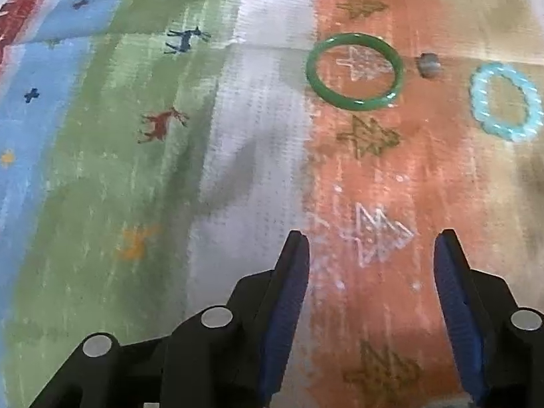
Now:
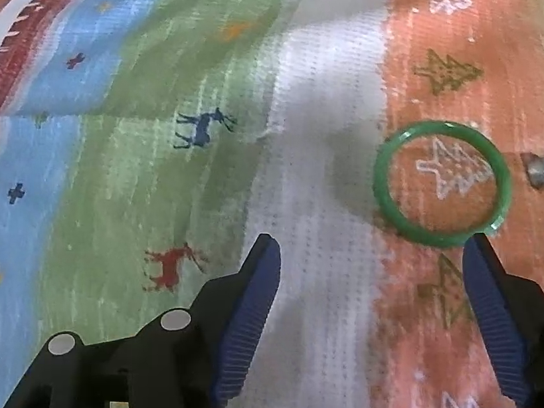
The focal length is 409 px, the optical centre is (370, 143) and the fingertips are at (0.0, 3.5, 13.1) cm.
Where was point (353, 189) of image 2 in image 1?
[292, 74]
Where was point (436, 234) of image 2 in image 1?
[350, 102]
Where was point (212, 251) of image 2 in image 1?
[192, 112]
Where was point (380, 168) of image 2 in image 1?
[311, 62]
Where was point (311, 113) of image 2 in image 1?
[264, 30]
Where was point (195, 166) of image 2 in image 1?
[180, 63]
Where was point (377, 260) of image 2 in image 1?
[308, 116]
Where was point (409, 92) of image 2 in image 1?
[333, 18]
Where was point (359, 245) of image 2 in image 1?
[295, 107]
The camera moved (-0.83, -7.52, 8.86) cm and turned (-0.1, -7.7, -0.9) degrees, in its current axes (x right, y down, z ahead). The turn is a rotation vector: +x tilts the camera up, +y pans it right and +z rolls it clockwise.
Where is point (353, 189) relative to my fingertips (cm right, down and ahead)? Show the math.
Match in image 1: (292, 74)
Lens distortion: small
With the camera's turn undone = (292, 74) rotated by (0.1, 7.7, 0.9) degrees = (349, 74)
Disparity in y = 74 - 189 = -115 px
Pixels from centre = 74 - 143 = -69 px
Depth = (focal length · move down - pixels from centre · move ahead) / disparity = (409 · (-7.52) - (-69) · 8.86) / (-115) = (-3075.68 - (-611.34)) / (-115) = -2464.34 / (-115) = 21.4 cm
Right of the camera = (x - centre x) · depth / focal length = (353 - 370) · 21.4 / 409 = -0.9 cm
Down from the camera = (y - centre y) · depth / focal length = (189 - 143) · 21.4 / 409 = 2.4 cm
Offset = (right, down, depth) - fingertips = (-0.9, 2.4, 21.4) - (0.0, 3.5, 13.1) = (-0.9, -1.1, 8.3) cm
Would the fingertips close on that exact spot? no
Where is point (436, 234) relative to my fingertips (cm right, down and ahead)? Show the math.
Match in image 1: (350, 102)
Lens distortion: small
With the camera's turn undone = (350, 102) rotated by (0.1, 7.7, 0.9) degrees = (406, 101)
Disparity in y = 101 - 234 = -133 px
Pixels from centre = 101 - 143 = -42 px
Depth = (focal length · move down - pixels from centre · move ahead) / disparity = (409 · (-7.52) - (-42) · 8.86) / (-133) = (-3075.68 - (-372.12)) / (-133) = -2703.56 / (-133) = 20.3 cm
Right of the camera = (x - centre x) · depth / focal length = (436 - 370) · 20.3 / 409 = 3.3 cm
Down from the camera = (y - centre y) · depth / focal length = (234 - 143) · 20.3 / 409 = 4.5 cm
Offset = (right, down, depth) - fingertips = (3.3, 4.5, 20.3) - (0.0, 3.5, 13.1) = (3.3, 1.0, 7.2) cm
Would the fingertips close on that exact spot? no
